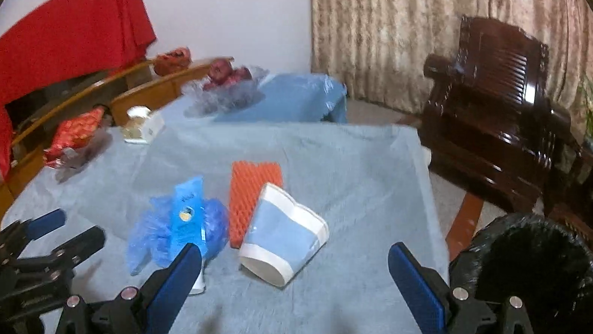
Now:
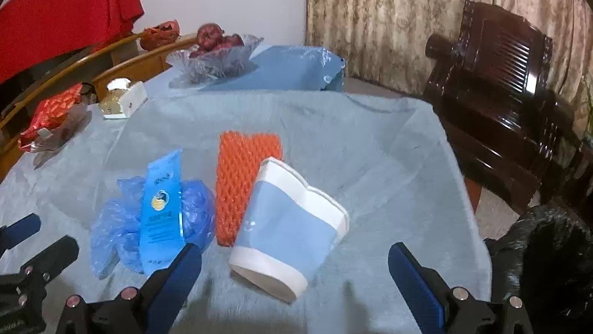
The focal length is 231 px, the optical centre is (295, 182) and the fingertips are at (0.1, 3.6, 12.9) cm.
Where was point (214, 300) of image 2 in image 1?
[226, 289]
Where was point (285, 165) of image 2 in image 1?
[279, 188]
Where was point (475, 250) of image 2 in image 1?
[433, 252]
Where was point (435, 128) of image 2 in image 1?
[412, 152]
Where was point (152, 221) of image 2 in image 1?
[180, 229]
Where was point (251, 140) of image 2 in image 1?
[257, 168]
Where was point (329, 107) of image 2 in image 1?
[324, 138]
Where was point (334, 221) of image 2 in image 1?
[315, 229]
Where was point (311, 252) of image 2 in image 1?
[296, 250]
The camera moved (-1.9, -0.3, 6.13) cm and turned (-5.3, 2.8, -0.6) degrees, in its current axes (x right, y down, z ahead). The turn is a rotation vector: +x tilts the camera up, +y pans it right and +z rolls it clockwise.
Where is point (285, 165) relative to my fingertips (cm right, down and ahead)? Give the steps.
Match in image 1: (279, 188)
Lens distortion: small
With the camera's turn undone = (279, 188) rotated by (5.3, -2.8, 0.6) degrees = (268, 166)
Shift in x = 268 - 285 = -17 px
Pixels from centre = 268 - 295 = -27 px
Depth = (focal length · move right - pixels from centre · move ahead) / shift = (231 · (-1.9) - (-27) · 6.13) / (-17) = (-438.9 - (-165.51)) / (-17) = -273.39 / (-17) = 16.1 cm
Right of the camera = (x - centre x) · depth / focal length = (285 - 295) · 16.1 / 231 = -0.7 cm
Down from the camera = (y - centre y) · depth / focal length = (165 - 182) · 16.1 / 231 = -1.2 cm
Offset = (right, down, depth) - fingertips = (-0.7, -1.2, 16.1) - (0.1, 3.6, 12.9) = (-0.8, -4.8, 3.2) cm
Between the fingers? no
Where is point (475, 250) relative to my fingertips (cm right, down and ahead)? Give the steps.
Match in image 1: (433, 252)
Lens distortion: too large to triangulate
Depth ≈ 13.7 cm
Right of the camera ≈ 14.5 cm
Down from the camera ≈ 5.4 cm
Offset = (right, down, depth) - fingertips = (14.5, 5.4, 13.7) - (0.1, 3.6, 12.9) = (14.4, 1.8, 0.8) cm
Between the fingers? no
